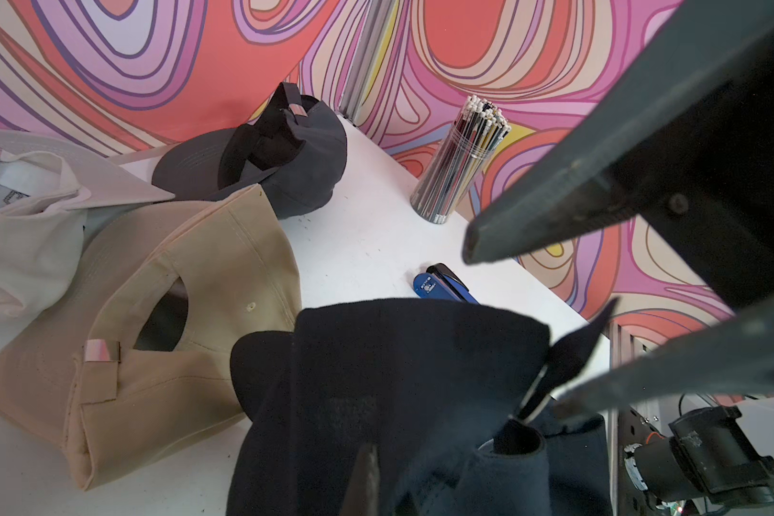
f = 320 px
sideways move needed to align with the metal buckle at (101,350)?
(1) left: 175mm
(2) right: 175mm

(1)

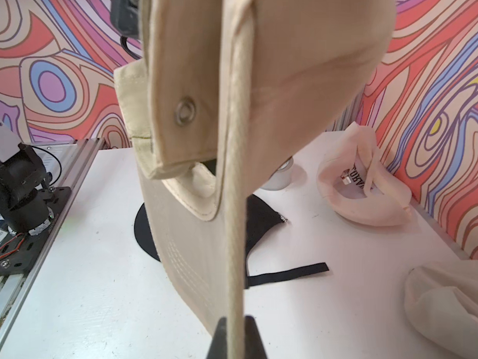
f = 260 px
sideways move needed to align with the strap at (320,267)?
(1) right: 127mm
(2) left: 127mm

(1)

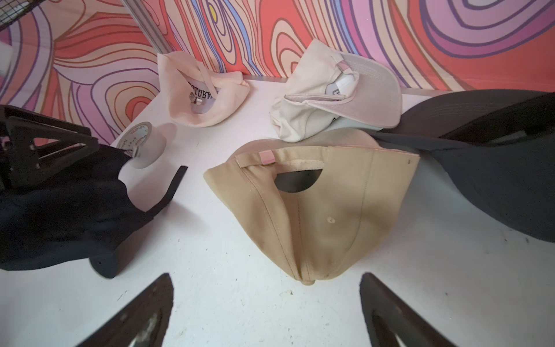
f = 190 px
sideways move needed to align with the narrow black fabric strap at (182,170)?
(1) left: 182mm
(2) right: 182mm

(1)

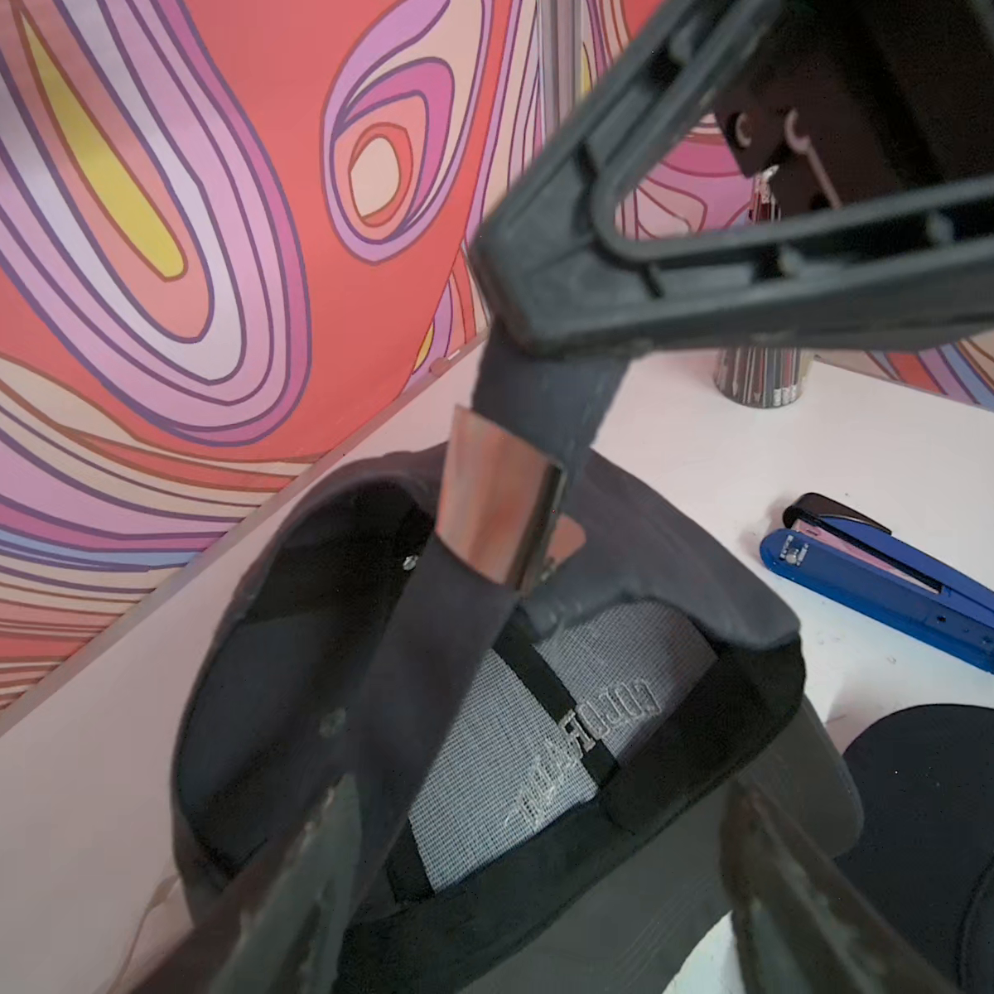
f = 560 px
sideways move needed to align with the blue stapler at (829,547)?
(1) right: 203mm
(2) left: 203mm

(1)

